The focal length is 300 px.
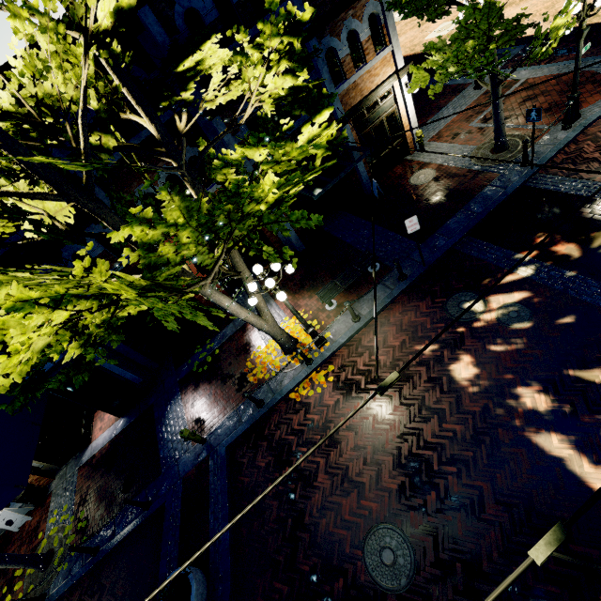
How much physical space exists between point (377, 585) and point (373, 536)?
0.73m

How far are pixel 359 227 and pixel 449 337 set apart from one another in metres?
6.11

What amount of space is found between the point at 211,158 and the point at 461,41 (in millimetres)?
7844

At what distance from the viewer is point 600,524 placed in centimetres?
485

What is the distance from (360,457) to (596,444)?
4.44 metres

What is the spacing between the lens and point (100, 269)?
435 cm

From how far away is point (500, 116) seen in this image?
398 inches

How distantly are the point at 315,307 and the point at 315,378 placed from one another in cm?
270

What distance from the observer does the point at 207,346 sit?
40.8ft

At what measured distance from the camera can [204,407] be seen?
34.3 feet

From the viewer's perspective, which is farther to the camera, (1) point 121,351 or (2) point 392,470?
(1) point 121,351

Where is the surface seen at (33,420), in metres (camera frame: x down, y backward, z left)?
(3.57, -8.97, 7.97)

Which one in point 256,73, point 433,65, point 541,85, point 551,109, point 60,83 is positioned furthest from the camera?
point 541,85

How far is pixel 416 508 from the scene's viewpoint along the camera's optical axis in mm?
6094

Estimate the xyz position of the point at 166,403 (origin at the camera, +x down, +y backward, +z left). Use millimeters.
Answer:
(3932, -11492, 5118)

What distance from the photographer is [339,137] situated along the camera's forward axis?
5.32 meters

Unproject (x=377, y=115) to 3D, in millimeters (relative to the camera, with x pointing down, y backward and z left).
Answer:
(-7517, -12242, -3156)

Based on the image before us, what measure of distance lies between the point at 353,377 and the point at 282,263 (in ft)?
20.5

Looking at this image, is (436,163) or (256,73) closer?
(256,73)

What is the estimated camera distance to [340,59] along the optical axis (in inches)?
409

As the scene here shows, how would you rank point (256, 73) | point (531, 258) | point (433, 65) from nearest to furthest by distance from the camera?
1. point (256, 73)
2. point (531, 258)
3. point (433, 65)

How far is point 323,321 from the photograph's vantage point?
33.2 feet

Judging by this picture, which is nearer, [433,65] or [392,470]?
[392,470]
